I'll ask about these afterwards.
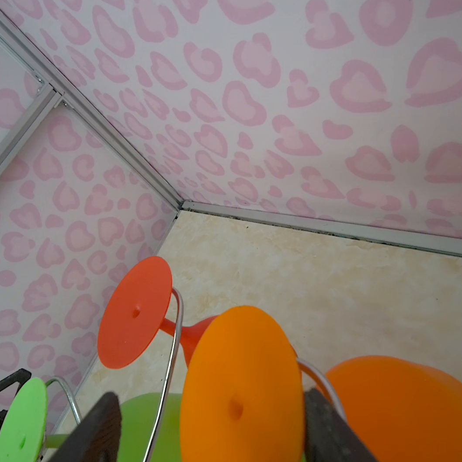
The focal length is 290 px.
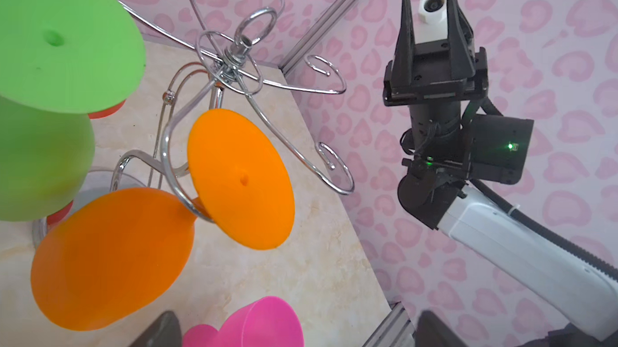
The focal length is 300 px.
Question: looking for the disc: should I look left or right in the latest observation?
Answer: left

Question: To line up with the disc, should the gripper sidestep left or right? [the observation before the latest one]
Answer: left

